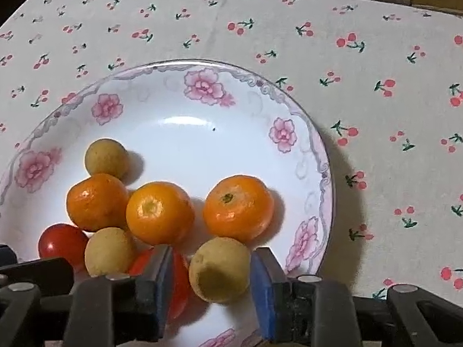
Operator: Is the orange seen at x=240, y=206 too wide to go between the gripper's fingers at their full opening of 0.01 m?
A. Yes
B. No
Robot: A
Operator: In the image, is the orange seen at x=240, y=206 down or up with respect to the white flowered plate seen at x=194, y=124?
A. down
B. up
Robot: A
